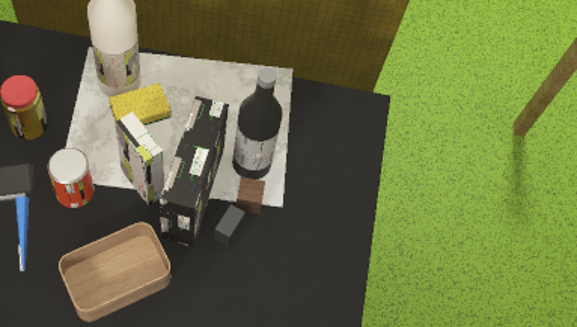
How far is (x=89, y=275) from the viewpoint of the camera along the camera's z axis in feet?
4.50

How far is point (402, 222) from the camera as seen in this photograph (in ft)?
8.07

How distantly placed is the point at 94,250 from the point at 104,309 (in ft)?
0.37

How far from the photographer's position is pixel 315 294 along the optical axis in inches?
55.78

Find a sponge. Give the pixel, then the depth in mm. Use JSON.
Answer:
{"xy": [142, 104], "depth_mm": 1519}

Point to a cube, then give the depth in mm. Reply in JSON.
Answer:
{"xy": [250, 195], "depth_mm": 1438}

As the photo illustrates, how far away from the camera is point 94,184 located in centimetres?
145.9

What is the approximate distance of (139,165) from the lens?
1.34m

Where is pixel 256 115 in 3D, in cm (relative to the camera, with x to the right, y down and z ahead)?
(-5.4, -8.1, 132.2)

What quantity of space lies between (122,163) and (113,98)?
15.6 cm

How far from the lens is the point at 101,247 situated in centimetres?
137.7

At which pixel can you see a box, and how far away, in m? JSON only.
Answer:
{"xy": [140, 158], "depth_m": 1.305}

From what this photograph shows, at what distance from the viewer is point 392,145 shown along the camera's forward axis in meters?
2.58

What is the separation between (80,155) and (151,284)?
26.1 centimetres

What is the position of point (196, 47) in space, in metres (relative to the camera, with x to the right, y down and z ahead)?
(-0.236, -0.299, 1.992)

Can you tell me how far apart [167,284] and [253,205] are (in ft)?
0.70

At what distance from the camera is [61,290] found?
53.36 inches
